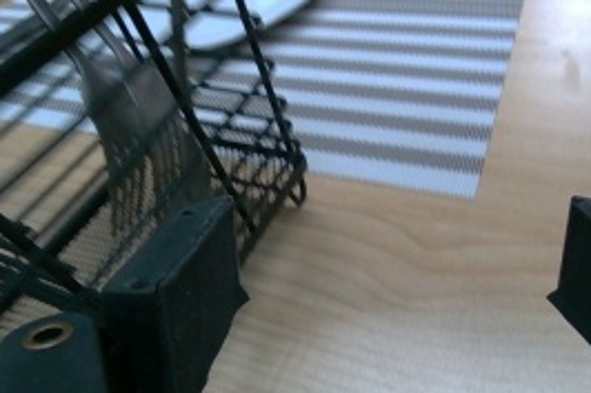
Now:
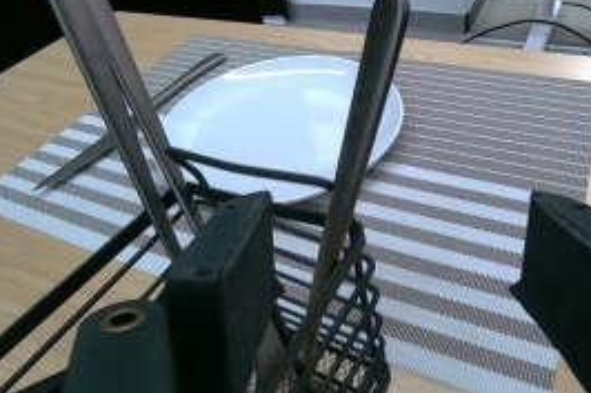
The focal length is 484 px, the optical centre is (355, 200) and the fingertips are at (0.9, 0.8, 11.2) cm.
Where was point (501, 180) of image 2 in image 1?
[434, 14]
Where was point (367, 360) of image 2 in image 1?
[281, 152]
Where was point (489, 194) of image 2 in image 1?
[422, 26]
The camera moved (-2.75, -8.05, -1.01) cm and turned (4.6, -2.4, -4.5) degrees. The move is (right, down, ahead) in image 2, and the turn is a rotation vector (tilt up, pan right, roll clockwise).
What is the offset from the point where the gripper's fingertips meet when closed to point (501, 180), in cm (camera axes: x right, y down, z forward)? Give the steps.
Same point in image 1: (434, 14)
Lens distortion: small
With the camera's turn undone = (434, 14) rotated by (-4.6, 2.4, 4.5) degrees = (465, 63)
Shift in y = 63 - 180 = -117 px
Pixels from centre = 63 - 200 = -137 px
Depth = (focal length * move down - pixels from centre * move ahead) / shift = (484 * (-8.05) - (-137) * (-1.01)) / (-117) = (-3896.2 - 138.37) / (-117) = -4034.57 / (-117) = 34.5 cm
Right of the camera = (x - centre x) * depth / focal length = (501 - 355) * 34.5 / 484 = 10.4 cm
Down from the camera = (y - centre y) * depth / focal length = (180 - 200) * 34.5 / 484 = -1.4 cm
Offset = (right, down, depth) - fingertips = (10.4, -1.4, 34.5) - (0.9, 0.8, 11.2) = (9.5, -2.2, 23.3) cm
Is that point where the fingertips would close? no
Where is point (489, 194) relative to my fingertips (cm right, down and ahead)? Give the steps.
Same point in image 1: (422, 26)
Lens distortion: small
With the camera's turn undone = (422, 26) rotated by (-4.6, 2.4, 4.5) degrees = (453, 74)
Shift in y = 74 - 194 = -120 px
Pixels from centre = 74 - 200 = -126 px
Depth = (focal length * move down - pixels from centre * move ahead) / shift = (484 * (-8.05) - (-126) * (-1.01)) / (-120) = (-3896.2 - 127.26) / (-120) = -4023.46 / (-120) = 33.5 cm
Right of the camera = (x - centre x) * depth / focal length = (489 - 355) * 33.5 / 484 = 9.3 cm
Down from the camera = (y - centre y) * depth / focal length = (194 - 200) * 33.5 / 484 = -0.4 cm
Offset = (right, down, depth) - fingertips = (9.3, -0.4, 33.5) - (0.9, 0.8, 11.2) = (8.4, -1.2, 22.3) cm
Is that point where the fingertips would close? no
